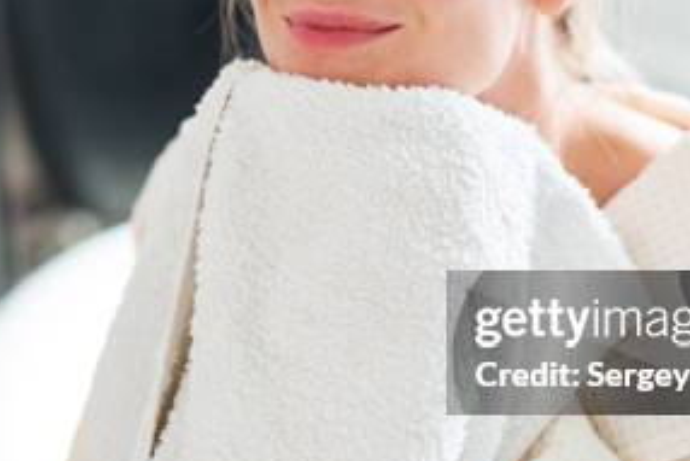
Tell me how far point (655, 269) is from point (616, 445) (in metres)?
0.12

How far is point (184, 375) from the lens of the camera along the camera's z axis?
3.86 feet

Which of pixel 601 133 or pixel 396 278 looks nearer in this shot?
pixel 396 278

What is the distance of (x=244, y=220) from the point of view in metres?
1.13

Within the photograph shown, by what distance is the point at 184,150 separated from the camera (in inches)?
47.7

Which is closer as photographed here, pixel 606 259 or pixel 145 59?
pixel 606 259

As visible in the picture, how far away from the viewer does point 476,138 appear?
107 cm

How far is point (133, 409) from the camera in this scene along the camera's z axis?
1.23 metres

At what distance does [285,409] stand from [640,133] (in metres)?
0.39

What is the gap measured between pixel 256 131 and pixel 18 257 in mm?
1611

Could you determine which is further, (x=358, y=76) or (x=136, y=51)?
(x=136, y=51)

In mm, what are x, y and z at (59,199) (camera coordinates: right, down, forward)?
(-423, -46, 2622)

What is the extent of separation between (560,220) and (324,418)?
211 mm

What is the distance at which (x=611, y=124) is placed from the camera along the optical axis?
1.33 metres

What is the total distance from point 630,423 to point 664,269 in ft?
0.36

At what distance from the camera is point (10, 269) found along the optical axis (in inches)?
106

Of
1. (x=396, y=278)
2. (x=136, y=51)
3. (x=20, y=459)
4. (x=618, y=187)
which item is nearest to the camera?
(x=396, y=278)

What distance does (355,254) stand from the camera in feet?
3.55

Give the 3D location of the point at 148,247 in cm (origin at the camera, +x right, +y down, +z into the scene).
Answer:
(-14, 1, 124)

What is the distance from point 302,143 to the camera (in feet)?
3.64

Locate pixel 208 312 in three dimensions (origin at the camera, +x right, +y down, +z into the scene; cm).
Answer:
(-9, 5, 113)

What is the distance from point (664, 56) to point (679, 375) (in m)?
1.56

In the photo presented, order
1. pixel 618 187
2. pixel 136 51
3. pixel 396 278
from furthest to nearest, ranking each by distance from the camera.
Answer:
pixel 136 51 > pixel 618 187 > pixel 396 278
